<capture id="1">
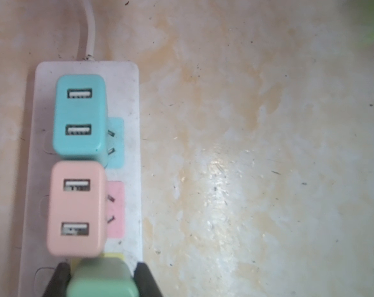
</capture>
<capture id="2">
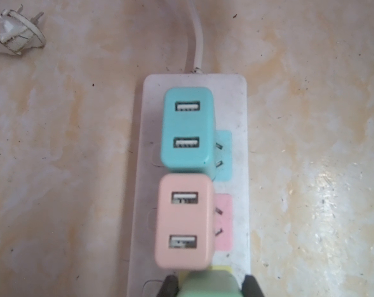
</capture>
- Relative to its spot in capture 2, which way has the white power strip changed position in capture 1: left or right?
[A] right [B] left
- B
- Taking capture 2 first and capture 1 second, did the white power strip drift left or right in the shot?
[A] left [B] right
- A
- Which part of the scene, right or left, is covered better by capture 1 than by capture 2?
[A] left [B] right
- B
